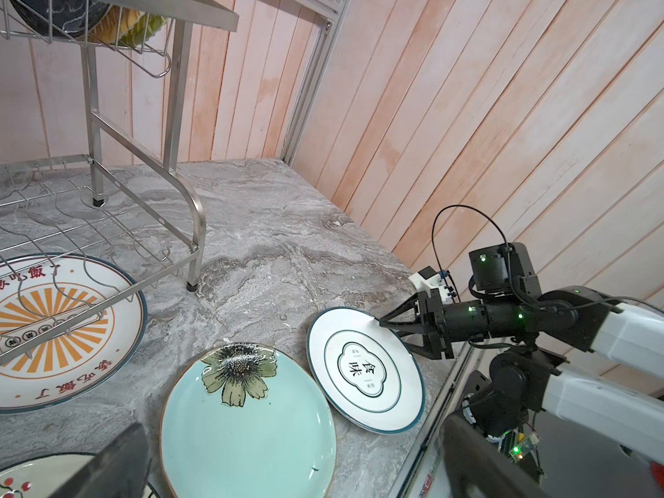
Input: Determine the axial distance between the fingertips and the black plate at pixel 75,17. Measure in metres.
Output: 0.189 metres from the fingertips.
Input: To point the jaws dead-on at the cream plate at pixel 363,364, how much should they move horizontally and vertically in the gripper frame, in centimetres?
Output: The gripper should go 10.6 centimetres to the right and 25.1 centimetres down.
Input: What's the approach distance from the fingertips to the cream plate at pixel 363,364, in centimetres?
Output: 28.5 centimetres more.
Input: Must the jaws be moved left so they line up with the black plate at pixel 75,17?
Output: Yes.
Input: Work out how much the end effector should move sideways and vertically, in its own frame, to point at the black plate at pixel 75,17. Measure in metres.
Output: The sideways and vertical offset from the gripper's axis to the black plate at pixel 75,17 is 0.150 metres to the left and 0.138 metres up.
